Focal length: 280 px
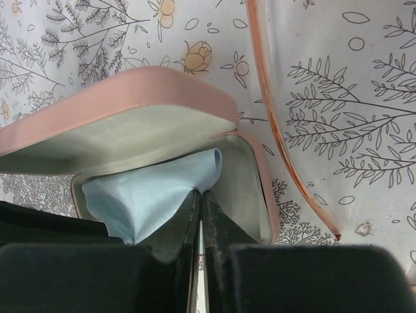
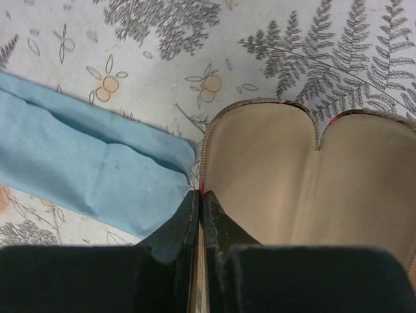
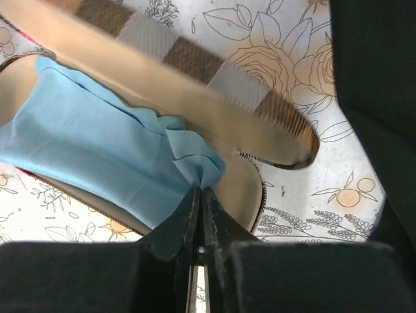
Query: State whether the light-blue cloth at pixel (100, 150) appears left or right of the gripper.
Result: Left.
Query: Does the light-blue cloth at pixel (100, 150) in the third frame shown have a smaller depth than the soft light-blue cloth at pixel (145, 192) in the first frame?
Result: Yes.
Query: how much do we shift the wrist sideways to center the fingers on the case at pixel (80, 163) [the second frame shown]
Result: Left: 7.9 cm.
